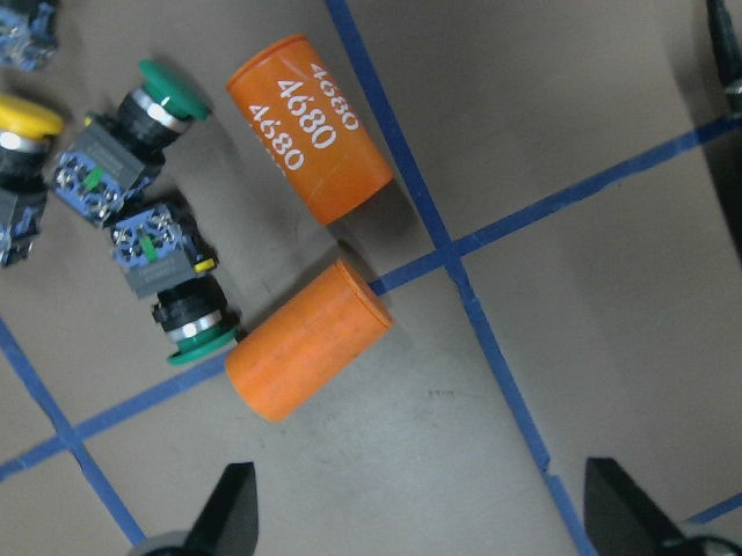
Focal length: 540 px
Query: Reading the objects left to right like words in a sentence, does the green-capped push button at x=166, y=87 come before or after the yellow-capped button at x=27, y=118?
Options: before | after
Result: after
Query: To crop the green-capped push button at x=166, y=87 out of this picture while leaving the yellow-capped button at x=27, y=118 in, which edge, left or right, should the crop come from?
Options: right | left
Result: right
